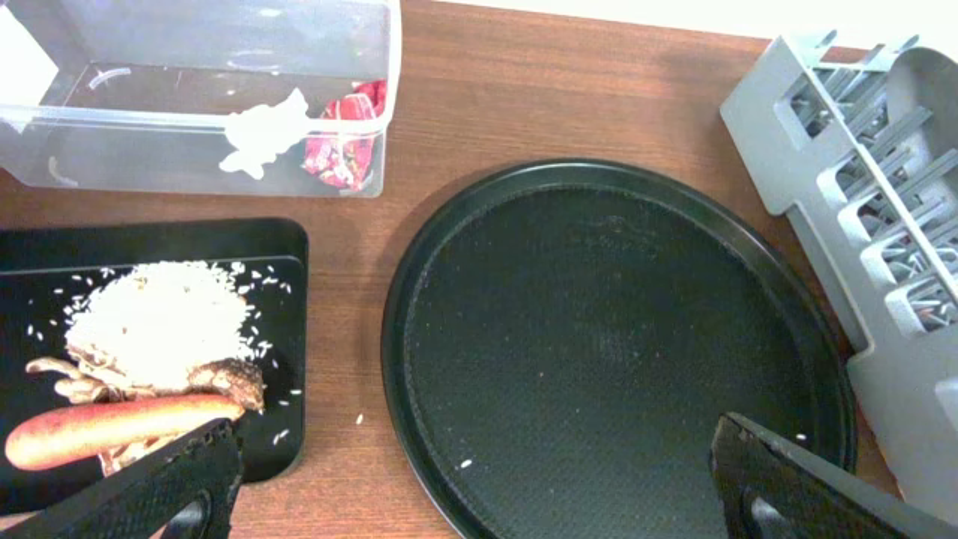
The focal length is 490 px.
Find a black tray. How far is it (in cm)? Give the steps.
Pixel: (600, 319)
Edge pixels: (382, 348), (834, 348)
Apparent span = 834 - 382 = 452 px
True span ≈ 36.8 cm
Depth = focal length × true span / apparent span = 490 × 36.8 / 452 = 39.9 cm
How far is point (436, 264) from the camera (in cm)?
40.4
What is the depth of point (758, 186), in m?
0.499
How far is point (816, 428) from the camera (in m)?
0.370
